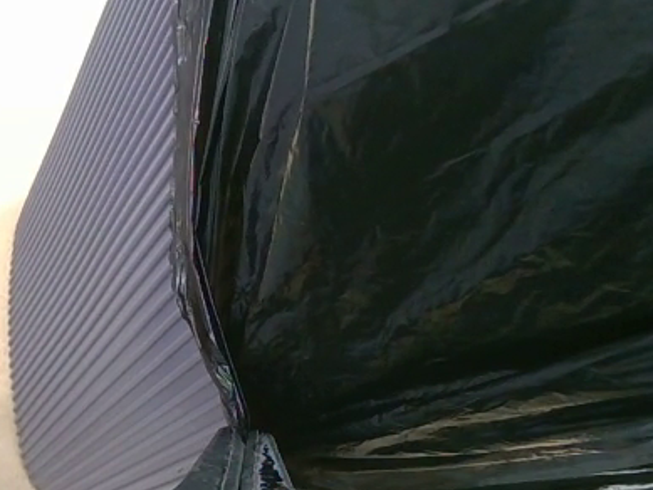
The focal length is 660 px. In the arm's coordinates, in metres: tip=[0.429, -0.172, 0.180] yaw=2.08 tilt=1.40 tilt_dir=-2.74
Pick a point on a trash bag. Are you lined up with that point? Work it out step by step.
Trash bag: at (492, 207)
Going straight down, the gripper lands at: (245, 445)
Offset right in the picture ≈ -0.003 m
Offset up in the picture ≈ 0.012 m
Picture right, in the arm's axes = (cos(yaw), sin(yaw)) = (cos(2.08), sin(2.08)) = (-0.487, 0.873)
Picture up, in the arm's axes = (-sin(yaw), cos(yaw)) = (-0.873, -0.487)
Move = offset right * picture right + offset up * picture up = -0.003 * (-0.487, 0.873) + 0.012 * (-0.873, -0.487) = (-0.009, -0.008) m
Target = tip + move = (0.429, -0.172) + (-0.009, -0.008) = (0.420, -0.180) m
Distance to move = sqrt((-0.009)^2 + (-0.008)^2) = 0.012 m
Lined up (within 0.02 m)? 0.012 < 0.02, so yes
